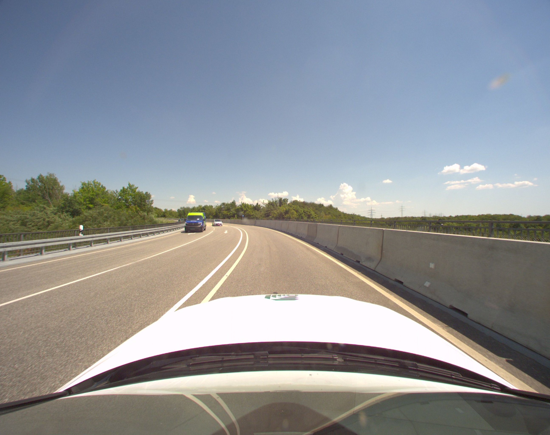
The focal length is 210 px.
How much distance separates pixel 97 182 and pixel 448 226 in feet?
241

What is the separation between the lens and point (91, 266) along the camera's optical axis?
7.13 metres

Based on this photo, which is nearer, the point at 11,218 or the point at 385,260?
the point at 385,260

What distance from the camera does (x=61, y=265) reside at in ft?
24.1

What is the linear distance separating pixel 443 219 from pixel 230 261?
7523 millimetres

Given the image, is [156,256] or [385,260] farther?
[156,256]

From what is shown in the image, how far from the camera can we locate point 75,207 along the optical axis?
47.6 m

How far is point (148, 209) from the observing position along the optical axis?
49.4m

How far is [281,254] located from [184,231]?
22.5m

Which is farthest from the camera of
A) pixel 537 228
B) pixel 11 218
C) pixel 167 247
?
pixel 11 218

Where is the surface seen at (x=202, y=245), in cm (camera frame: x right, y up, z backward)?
(-466, -173, -1258)

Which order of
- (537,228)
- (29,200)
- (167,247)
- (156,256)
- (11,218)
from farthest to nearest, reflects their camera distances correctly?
(29,200) → (11,218) → (167,247) → (156,256) → (537,228)

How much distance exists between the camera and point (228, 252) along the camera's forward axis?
30.2 feet

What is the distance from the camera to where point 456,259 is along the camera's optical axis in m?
3.33

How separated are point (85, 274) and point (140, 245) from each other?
820cm

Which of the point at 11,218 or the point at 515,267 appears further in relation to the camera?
the point at 11,218

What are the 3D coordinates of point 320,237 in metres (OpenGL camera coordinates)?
(2.37, -1.15, -11.55)

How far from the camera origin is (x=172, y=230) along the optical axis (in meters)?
27.3

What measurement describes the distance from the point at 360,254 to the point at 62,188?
95.1 metres

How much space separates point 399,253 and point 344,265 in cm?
189

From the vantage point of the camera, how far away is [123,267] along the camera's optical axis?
6711 mm

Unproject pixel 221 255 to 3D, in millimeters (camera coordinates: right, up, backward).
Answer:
(-2394, -1619, -8535)

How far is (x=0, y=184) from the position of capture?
186ft
